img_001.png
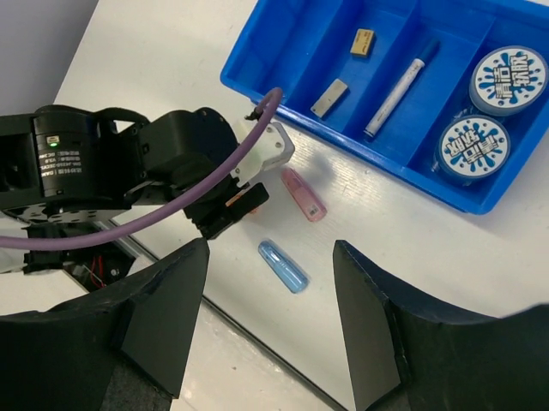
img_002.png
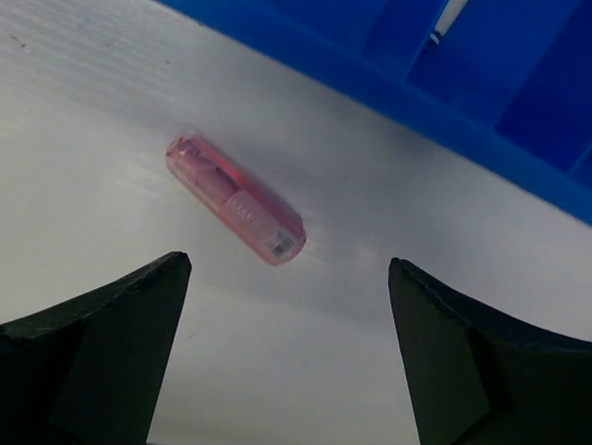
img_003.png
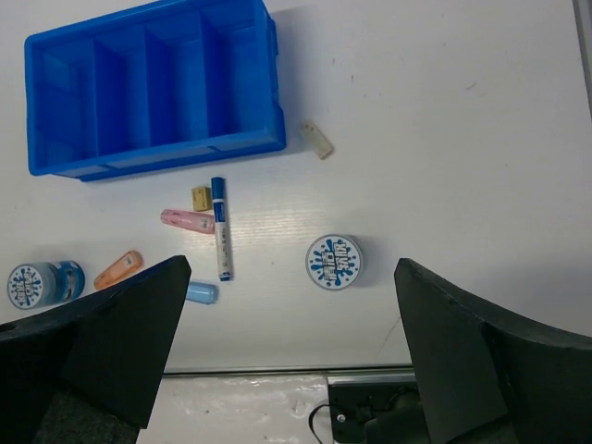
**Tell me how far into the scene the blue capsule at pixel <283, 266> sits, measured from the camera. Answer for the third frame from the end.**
46.0 centimeters.

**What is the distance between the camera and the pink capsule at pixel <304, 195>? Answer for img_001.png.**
45.4 centimeters.

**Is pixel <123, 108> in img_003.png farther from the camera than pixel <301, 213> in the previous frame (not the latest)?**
Yes.

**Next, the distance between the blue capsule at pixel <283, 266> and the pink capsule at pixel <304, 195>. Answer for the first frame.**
10.1 centimeters.

